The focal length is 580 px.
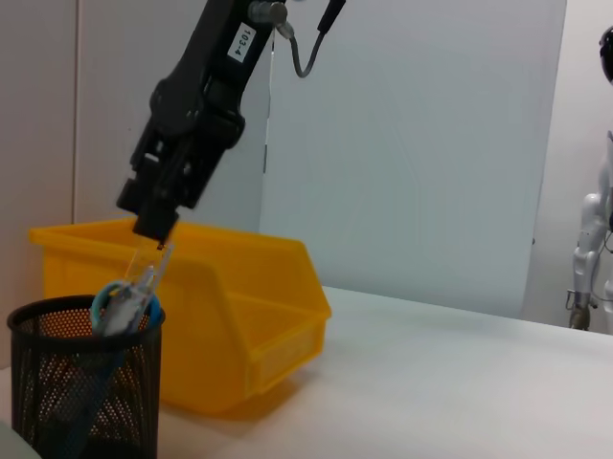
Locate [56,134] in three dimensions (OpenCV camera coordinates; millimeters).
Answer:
(-215, -86, 519)

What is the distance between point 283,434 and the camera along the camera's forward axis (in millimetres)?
426

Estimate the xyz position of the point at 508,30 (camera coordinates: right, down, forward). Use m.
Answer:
(0.271, -0.264, 0.767)

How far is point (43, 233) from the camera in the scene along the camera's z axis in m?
0.477

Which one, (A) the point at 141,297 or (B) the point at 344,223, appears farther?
(B) the point at 344,223

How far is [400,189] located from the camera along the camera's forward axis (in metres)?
0.842

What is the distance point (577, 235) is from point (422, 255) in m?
1.669

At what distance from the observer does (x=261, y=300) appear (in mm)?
542

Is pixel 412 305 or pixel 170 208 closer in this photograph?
pixel 170 208

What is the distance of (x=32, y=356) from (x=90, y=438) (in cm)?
5.3

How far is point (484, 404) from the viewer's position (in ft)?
1.652

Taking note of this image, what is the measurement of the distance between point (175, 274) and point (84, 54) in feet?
0.815

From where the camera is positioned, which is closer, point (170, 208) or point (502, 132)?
point (170, 208)

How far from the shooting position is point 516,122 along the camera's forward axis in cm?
77.8

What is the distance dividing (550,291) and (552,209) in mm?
329

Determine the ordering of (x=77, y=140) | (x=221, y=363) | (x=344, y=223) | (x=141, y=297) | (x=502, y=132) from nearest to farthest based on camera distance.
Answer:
1. (x=141, y=297)
2. (x=221, y=363)
3. (x=77, y=140)
4. (x=502, y=132)
5. (x=344, y=223)

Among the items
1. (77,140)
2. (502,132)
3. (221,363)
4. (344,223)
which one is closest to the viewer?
(221,363)

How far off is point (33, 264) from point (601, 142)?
2.157 meters

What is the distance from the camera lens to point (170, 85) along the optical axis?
333mm

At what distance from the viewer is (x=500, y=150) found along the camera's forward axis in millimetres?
789

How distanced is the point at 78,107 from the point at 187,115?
0.848ft

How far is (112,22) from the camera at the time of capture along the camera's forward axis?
0.564m

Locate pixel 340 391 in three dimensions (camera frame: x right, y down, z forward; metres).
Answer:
(0.035, 0.139, 0.508)
